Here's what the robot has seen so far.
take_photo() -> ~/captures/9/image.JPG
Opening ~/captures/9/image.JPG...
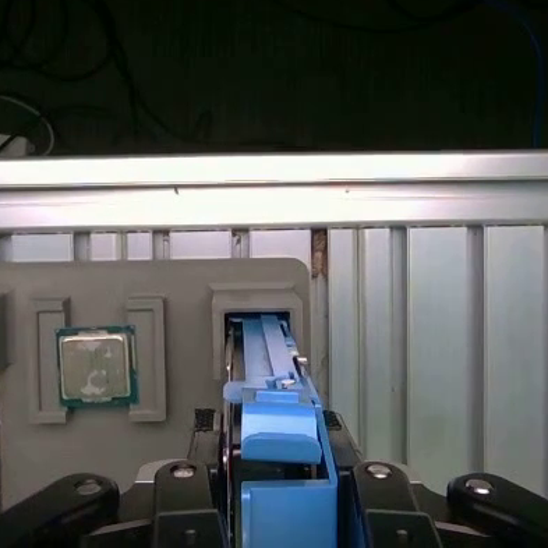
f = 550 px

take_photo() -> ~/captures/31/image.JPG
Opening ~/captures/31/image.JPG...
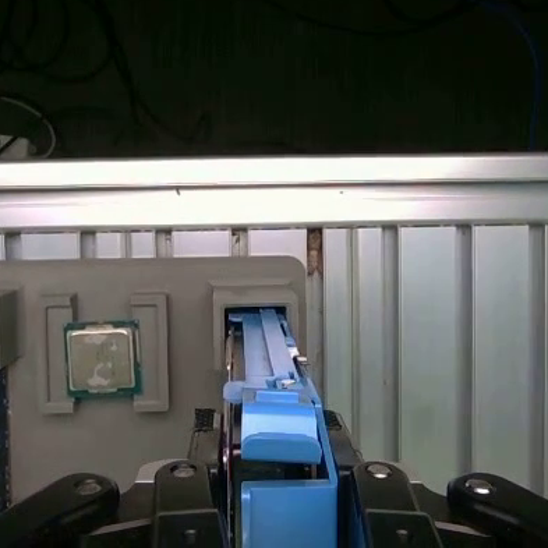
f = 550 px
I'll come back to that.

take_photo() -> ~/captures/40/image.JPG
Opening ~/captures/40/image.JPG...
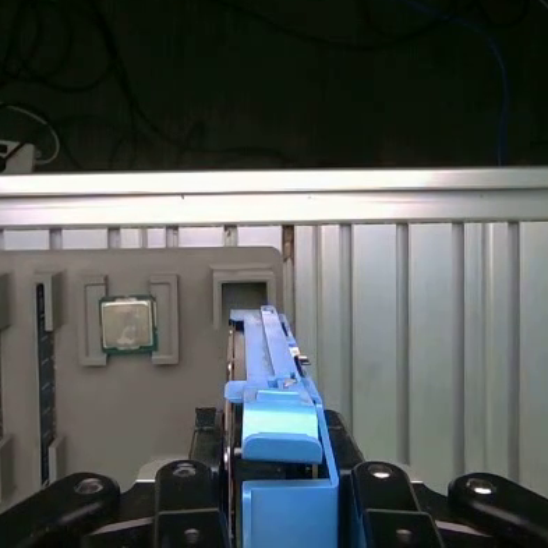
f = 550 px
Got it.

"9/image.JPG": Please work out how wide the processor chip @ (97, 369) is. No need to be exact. Probably around 4 cm.
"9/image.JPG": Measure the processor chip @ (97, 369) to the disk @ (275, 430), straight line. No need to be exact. Estimated: 15 cm.
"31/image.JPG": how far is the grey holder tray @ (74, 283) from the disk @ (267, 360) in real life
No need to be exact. approx 14 cm
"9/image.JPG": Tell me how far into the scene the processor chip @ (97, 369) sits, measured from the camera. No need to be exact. I'd say 26 cm.
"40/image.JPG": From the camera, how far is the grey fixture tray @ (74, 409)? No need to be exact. Somewhere near 37 cm.
